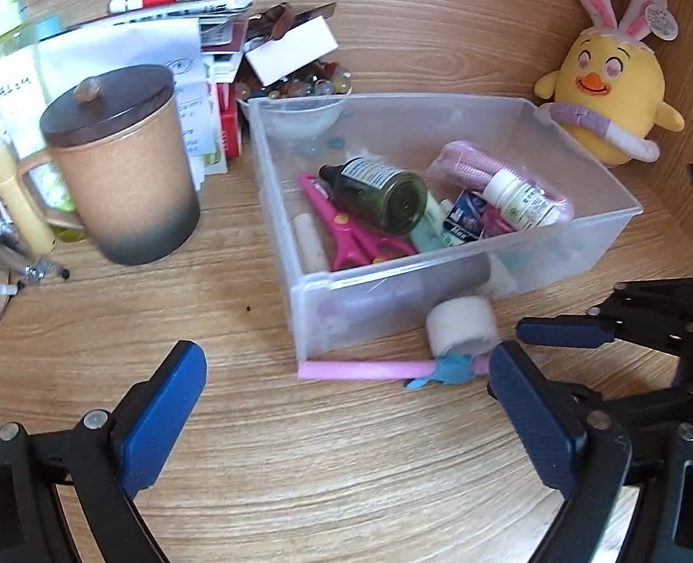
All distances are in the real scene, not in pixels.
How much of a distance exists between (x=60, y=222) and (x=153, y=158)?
4.06 inches

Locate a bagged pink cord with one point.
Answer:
(470,159)

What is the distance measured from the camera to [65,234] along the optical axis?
22.0cm

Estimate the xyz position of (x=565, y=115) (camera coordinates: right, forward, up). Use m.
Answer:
(0.251, 0.320, 0.182)

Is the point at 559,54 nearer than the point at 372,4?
No

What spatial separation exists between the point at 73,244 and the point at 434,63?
413 millimetres

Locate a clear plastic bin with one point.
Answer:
(466,270)

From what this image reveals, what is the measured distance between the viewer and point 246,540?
13.4cm

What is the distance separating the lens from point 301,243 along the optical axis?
0.730 ft

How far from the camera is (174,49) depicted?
0.567 ft

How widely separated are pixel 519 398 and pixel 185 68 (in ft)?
0.856

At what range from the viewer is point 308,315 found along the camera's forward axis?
0.150 m

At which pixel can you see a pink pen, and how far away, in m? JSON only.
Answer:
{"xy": [360, 369], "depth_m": 0.174}

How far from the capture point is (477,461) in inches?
6.50

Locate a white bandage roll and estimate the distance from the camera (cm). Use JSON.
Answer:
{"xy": [462, 325], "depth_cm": 17.8}

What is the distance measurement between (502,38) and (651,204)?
0.943ft

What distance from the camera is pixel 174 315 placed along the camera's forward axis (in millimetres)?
203

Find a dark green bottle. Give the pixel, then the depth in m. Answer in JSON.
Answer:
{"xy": [384, 194], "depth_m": 0.206}

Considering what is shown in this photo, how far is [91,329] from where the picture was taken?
0.617 ft

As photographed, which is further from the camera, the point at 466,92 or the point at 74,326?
the point at 466,92

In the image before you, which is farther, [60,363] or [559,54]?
[559,54]

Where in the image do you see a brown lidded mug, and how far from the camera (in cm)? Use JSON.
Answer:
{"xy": [127, 172], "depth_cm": 16.3}

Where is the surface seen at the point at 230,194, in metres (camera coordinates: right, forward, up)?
(-0.094, 0.272, 0.069)
